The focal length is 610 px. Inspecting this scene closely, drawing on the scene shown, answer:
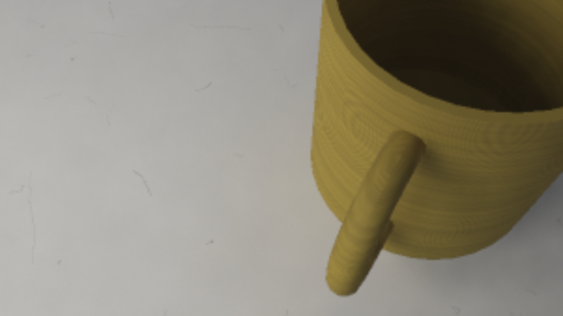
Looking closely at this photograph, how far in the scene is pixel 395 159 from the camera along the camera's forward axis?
15.7 centimetres

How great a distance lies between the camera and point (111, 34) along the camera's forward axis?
0.932ft

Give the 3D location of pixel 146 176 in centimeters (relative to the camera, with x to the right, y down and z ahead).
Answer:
(-5.6, 0.8, 24.9)

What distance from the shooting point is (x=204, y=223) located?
240mm

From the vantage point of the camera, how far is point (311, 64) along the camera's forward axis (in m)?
0.28

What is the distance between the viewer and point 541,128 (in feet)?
0.49

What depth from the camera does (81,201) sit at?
0.24m

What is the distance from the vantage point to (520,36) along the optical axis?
22.8cm

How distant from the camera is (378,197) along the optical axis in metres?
0.15

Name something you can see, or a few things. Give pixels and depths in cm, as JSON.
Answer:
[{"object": "mug", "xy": [472, 36], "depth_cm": 24.3}]
